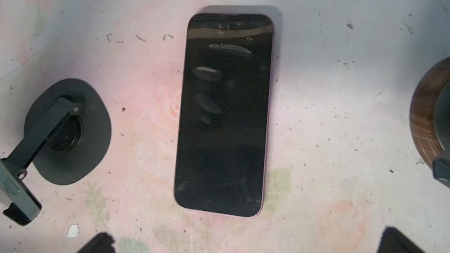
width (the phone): 7cm
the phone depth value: 21cm
